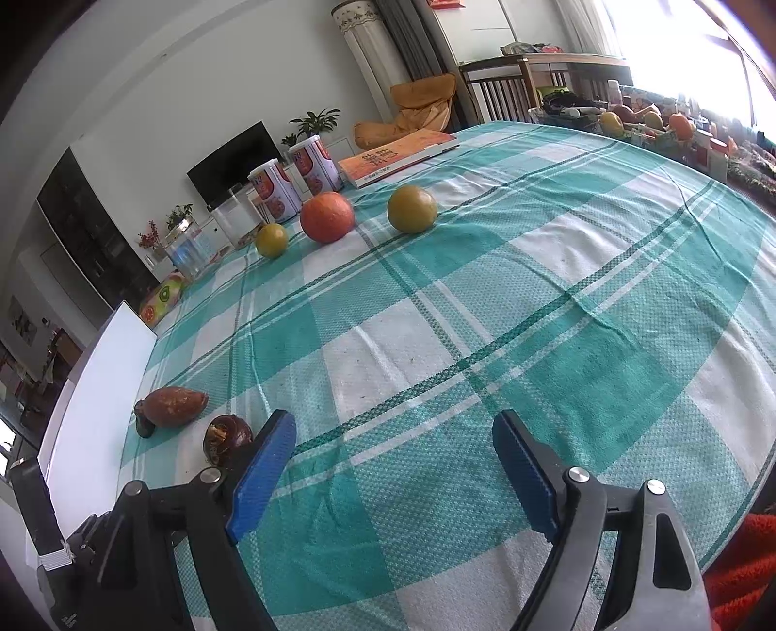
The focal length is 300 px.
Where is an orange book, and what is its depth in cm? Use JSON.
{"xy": [367, 167], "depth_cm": 46.7}
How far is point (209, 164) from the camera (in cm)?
206.8
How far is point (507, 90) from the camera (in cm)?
141.3
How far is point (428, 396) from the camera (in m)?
0.16
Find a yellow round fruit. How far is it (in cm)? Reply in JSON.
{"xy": [411, 205], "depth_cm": 26.1}
